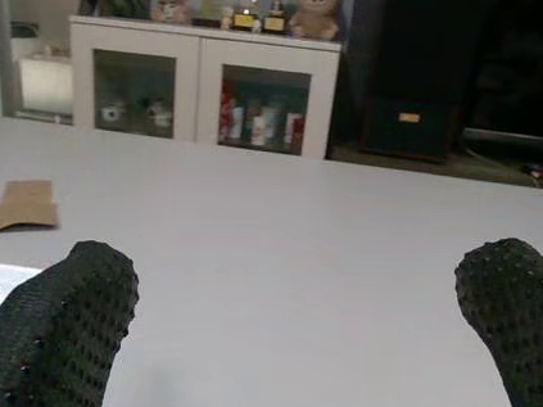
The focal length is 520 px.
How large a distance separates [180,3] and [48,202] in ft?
3.513

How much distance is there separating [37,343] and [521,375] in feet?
0.248

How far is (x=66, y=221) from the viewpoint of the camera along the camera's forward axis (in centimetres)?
54.3

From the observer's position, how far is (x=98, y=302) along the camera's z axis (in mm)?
85

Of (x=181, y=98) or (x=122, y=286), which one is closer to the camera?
(x=122, y=286)

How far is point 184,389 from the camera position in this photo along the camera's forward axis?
1.071 ft

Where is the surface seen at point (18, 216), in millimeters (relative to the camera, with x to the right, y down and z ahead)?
(-263, 13, 538)

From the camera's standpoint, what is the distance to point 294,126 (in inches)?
53.99

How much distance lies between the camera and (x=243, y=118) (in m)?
1.371

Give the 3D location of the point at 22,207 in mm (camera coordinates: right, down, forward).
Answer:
(-270, 4, 561)

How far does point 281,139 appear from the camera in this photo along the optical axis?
138.0 centimetres

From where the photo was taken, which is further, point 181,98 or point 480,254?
point 181,98

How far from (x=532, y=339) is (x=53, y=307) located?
74 mm

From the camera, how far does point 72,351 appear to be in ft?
0.245

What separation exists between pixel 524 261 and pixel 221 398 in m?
0.267

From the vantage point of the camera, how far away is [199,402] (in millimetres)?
317

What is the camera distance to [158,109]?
139.7 centimetres

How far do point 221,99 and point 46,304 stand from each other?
1307 millimetres

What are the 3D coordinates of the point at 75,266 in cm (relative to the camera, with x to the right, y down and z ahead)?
(-3.2, 1.0, 8.5)
